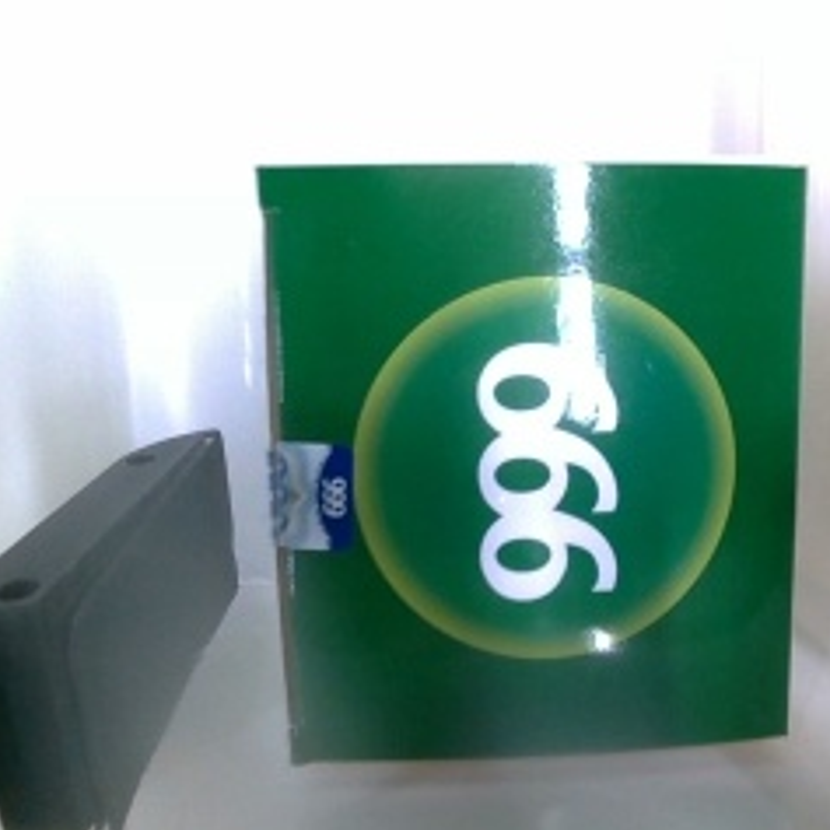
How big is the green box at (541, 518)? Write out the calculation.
True size ≈ 8.2 cm
Edges: (531, 167), (549, 752)
Size in pixels = √((549 - 531)² + (752 - 167)²) = 585 px
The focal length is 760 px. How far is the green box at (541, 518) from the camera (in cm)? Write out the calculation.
Distance = focal length · true size / size in pixels = 760 · 8.2 / 585 = 10.7 cm
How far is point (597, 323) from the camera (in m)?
0.103
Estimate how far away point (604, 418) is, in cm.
10.4
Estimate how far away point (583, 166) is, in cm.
10.0
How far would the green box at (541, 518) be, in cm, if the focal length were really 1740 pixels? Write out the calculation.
Distance = focal length · true size / size in pixels = 1740 · 8.2 / 585 = 24.4 cm
